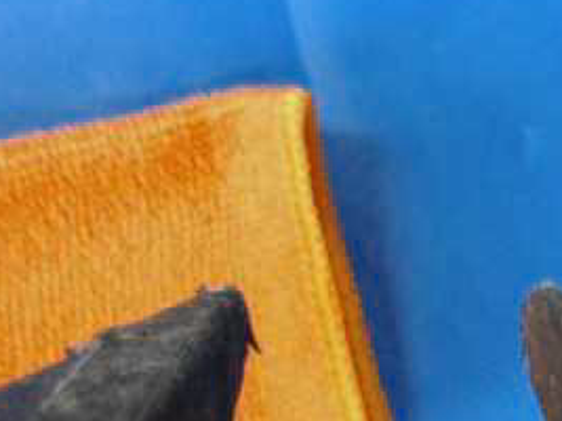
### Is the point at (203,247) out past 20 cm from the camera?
yes

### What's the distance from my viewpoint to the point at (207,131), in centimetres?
It's about 26.7 cm away.

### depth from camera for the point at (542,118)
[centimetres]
Around 28.4 cm.

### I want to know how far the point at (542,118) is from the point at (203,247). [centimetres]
approx 7.7 cm

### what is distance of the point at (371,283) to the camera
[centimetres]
About 26.9 cm.

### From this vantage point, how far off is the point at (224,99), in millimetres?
The depth is 269 mm.

